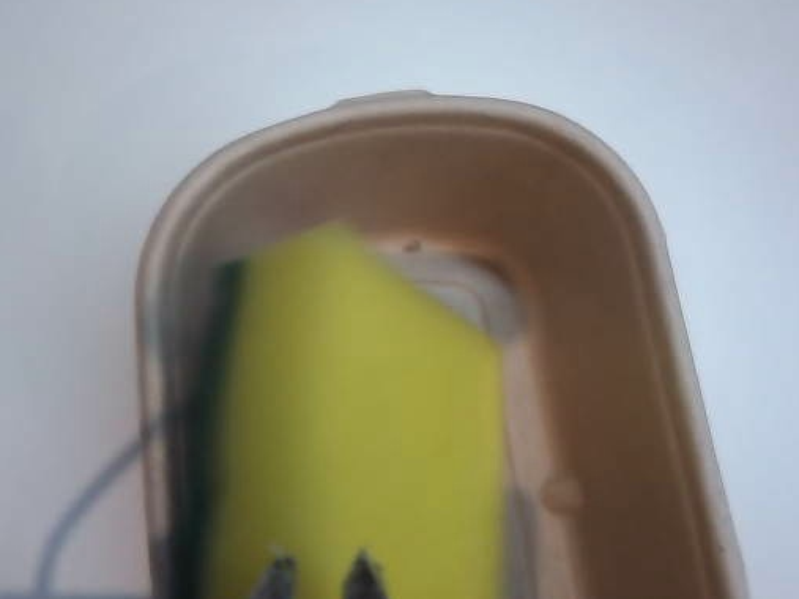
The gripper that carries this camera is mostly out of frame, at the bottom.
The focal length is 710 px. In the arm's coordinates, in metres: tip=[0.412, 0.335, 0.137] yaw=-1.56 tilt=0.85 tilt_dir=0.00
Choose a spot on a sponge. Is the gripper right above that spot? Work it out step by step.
Sponge: at (352, 437)
Going straight down, the gripper lands at: (336, 554)
Gap right in the picture ≈ 0.002 m
Gap up in the picture ≈ 0.021 m
Picture right, in the arm's axes = (cos(yaw), sin(yaw)) = (cos(-1.56), sin(-1.56)) = (0.011, -1.000)
Picture up, in the arm's axes = (-sin(yaw), cos(yaw)) = (1.000, 0.011)
Move = gap right * picture right + gap up * picture up = 0.002 * (0.011, -1.000) + 0.021 * (1.000, 0.011) = (0.021, -0.002) m
Goal = tip + move = (0.412, 0.335) + (0.021, -0.002) = (0.433, 0.333) m
Distance to move = sqrt(0.021^2 + (-0.002)^2) = 0.021 m
Lined up (within 0.02 m)? 0.021 >= 0.02, so no
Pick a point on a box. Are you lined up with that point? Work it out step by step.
Box: at (631, 325)
Going straight down, the gripper lands at: (336, 554)
Gap right in the picture ≈ 0.064 m
Gap up in the picture ≈ 0.048 m
Picture right, in the arm's axes = (cos(yaw), sin(yaw)) = (cos(-1.56), sin(-1.56)) = (0.011, -1.000)
Picture up, in the arm's axes = (-sin(yaw), cos(yaw)) = (1.000, 0.011)
Move = gap right * picture right + gap up * picture up = 0.064 * (0.011, -1.000) + 0.048 * (1.000, 0.011) = (0.049, -0.063) m
Goal = tip + move = (0.412, 0.335) + (0.049, -0.063) = (0.461, 0.272) m
Distance to move = sqrt(0.049^2 + (-0.063)^2) = 0.080 m
Lined up (within 0.02 m)? 0.080 >= 0.02, so no
